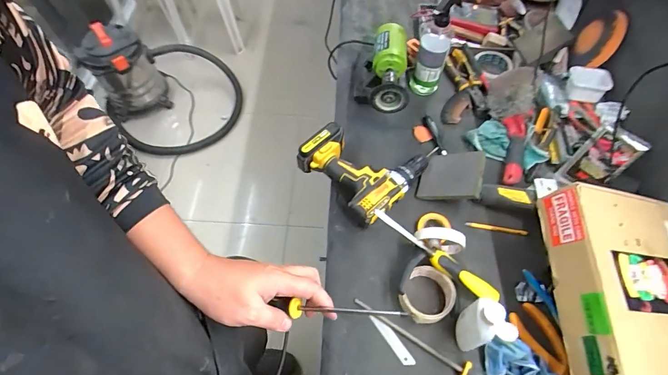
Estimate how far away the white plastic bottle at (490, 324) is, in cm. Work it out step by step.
Endpoints: (455, 331), (518, 331)
Actual size ≈ 9.2 cm
Size in pixels = 518 − 455 = 63 px
Focal length ≈ 360 px
Depth = focal length × actual size / size in pixels = 360 × 9.2 / 63 = 52.6 cm
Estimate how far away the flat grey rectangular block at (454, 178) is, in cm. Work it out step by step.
Endpoints: (420, 176), (483, 175)
Actual size ≈ 12.1 cm
Size in pixels = √((483 − 420)² + (176 − 175)²) = 63 px
Depth = focal length × actual size / size in pixels = 360 × 12.1 / 63 = 69.1 cm
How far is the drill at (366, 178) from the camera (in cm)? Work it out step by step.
Endpoints: (323, 126), (402, 198)
Actual size ≈ 21.7 cm
Size in pixels = √((402 − 323)² + (198 − 126)²) = 107 px
Depth = focal length × actual size / size in pixels = 360 × 21.7 / 107 = 73.0 cm
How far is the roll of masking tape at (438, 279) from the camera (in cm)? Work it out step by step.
Endpoints: (442, 272), (414, 321)
Actual size ≈ 9.5 cm
Size in pixels = √((442 − 414)² + (321 − 272)²) = 56 px
Depth = focal length × actual size / size in pixels = 360 × 9.5 / 56 = 61.1 cm
